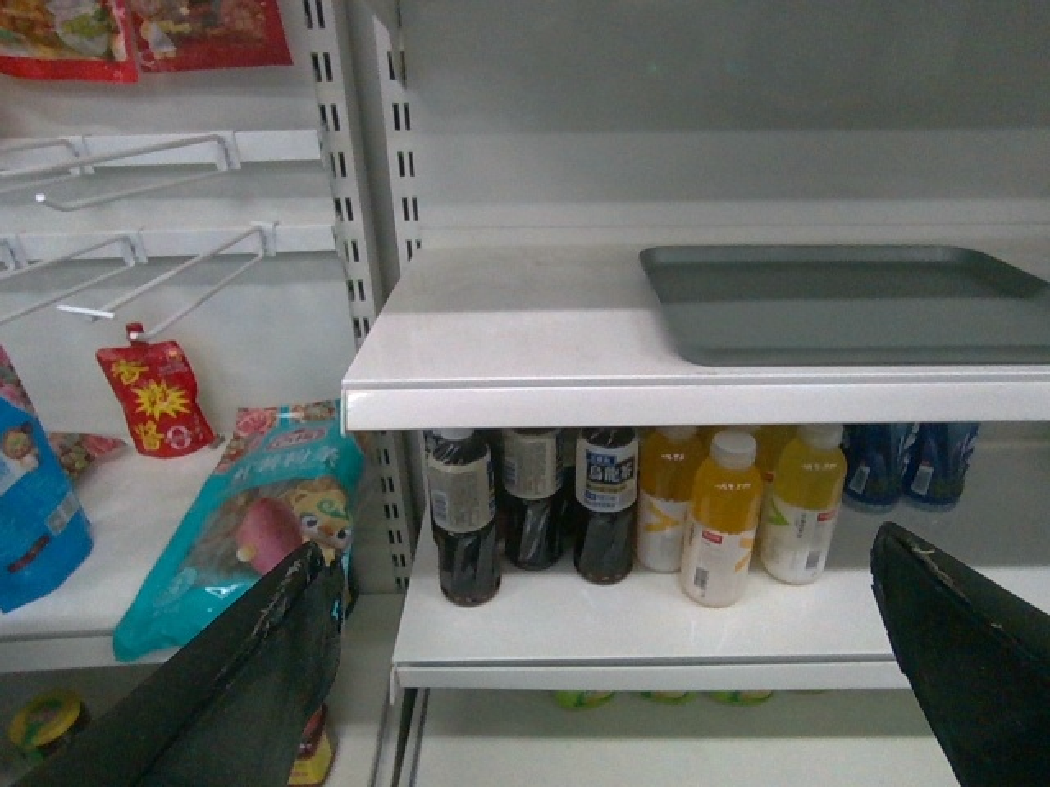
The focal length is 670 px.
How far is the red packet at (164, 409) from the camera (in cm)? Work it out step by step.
Actual size: about 17.2 cm
Edges: (127, 326), (185, 455)
Size in pixels = sqrt((185 - 127)^2 + (455 - 326)^2) = 141 px
Distance from the camera = focal length * actual size / size in pixels = 670 * 17.2 / 141 = 81.7 cm
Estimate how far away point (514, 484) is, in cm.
66.8
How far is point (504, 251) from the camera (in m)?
0.751
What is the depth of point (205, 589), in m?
0.577
